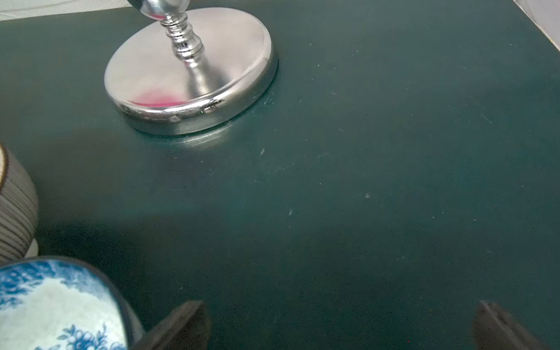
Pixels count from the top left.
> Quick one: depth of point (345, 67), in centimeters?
27 centimeters
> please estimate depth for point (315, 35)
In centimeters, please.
30 centimeters
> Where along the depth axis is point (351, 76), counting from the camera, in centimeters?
26 centimeters
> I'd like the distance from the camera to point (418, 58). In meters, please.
0.26 meters
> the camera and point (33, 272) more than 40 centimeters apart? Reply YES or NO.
NO
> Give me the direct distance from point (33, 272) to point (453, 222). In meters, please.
0.22 meters
